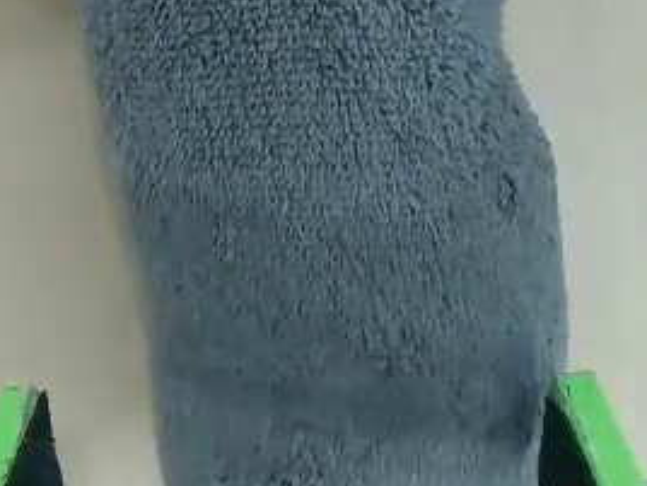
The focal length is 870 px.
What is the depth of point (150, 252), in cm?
15.4
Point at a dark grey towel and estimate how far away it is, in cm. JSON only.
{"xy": [327, 218], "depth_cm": 13.5}
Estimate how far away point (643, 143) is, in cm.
25.0
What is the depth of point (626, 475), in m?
0.106
